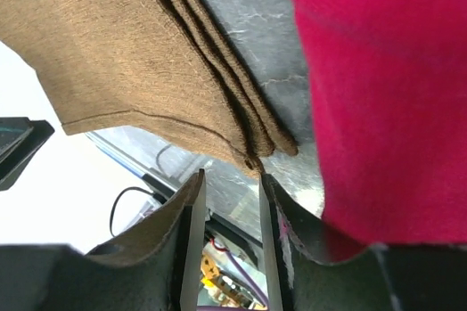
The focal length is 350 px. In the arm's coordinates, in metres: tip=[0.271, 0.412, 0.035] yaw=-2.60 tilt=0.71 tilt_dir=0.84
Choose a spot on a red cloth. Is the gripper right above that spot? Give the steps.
Red cloth: at (410, 22)
Going straight down, the gripper lands at: (244, 161)
Error right in the image ≈ 0.032 m
Error up in the image ≈ 0.105 m
Image right, in the arm's axes = (cos(yaw), sin(yaw)) = (cos(-2.60), sin(-2.60)) = (-0.857, -0.516)
Image up, in the arm's axes = (-sin(yaw), cos(yaw)) = (0.516, -0.857)
Move = error right × image right + error up × image up = 0.032 × (-0.857, -0.516) + 0.105 × (0.516, -0.857) = (0.027, -0.106) m
New position = tip + move = (0.271, 0.412) + (0.027, -0.106) = (0.298, 0.306) m
Length of the move = √(0.027² + (-0.106)²) = 0.109 m
Lined up (within 0.02 m)? 0.109 ≥ 0.02, so no
